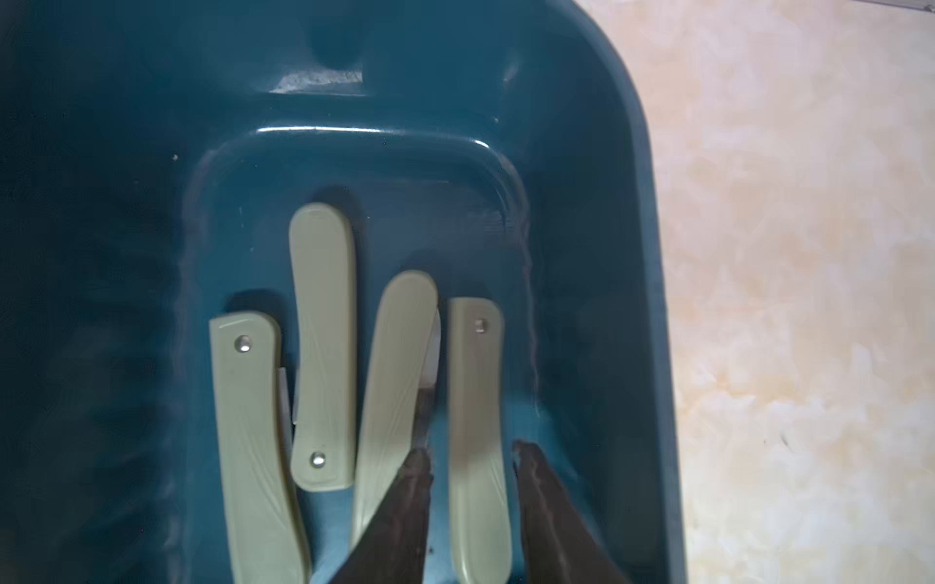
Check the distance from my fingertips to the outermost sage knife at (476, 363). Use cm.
4.2 cm

